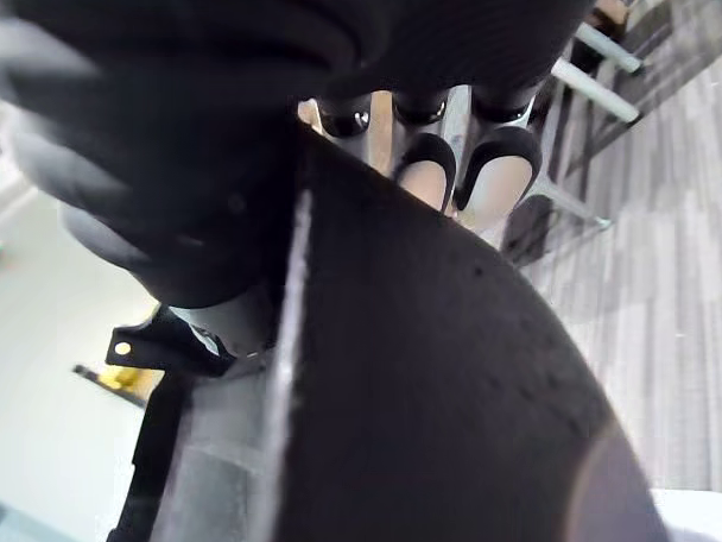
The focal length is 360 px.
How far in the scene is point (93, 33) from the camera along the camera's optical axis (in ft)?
0.111

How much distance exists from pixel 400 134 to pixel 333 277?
6.4 cm

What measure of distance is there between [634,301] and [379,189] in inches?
44.46

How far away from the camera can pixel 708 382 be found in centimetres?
68.6

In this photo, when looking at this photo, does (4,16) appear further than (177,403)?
No

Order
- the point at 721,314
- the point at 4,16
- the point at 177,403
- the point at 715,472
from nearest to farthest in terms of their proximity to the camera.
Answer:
the point at 4,16 → the point at 177,403 → the point at 715,472 → the point at 721,314

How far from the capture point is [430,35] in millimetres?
56

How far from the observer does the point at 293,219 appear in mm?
60

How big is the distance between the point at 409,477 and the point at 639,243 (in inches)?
49.61

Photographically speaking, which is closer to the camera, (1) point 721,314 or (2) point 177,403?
(2) point 177,403

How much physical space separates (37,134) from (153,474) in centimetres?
20.5

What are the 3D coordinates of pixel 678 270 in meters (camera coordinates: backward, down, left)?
(-0.876, -0.001, -0.756)

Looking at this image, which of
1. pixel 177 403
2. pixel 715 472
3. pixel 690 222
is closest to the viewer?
pixel 177 403

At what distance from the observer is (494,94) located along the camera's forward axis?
0.280 feet

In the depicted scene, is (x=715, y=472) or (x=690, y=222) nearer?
(x=715, y=472)

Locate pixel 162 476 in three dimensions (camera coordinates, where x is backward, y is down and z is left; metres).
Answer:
(-0.186, 0.109, 0.106)

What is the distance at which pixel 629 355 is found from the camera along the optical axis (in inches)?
34.44

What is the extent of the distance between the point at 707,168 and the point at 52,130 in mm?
1324

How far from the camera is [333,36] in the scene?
0.152ft

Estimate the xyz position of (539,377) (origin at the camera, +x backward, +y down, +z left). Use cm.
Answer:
(-6.6, 1.9, -3.3)

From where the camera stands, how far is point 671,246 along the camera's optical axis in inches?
36.63

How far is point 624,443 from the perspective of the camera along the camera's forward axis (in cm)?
7.9

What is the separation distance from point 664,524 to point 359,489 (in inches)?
3.66
